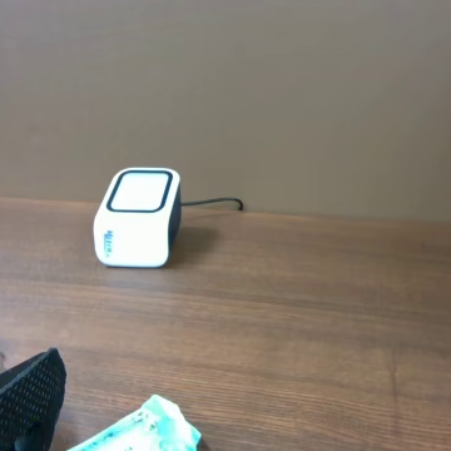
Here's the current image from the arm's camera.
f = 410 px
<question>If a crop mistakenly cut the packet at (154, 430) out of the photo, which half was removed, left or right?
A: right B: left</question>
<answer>B</answer>
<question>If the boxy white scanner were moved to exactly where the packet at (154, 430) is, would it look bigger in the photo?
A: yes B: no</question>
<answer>A</answer>
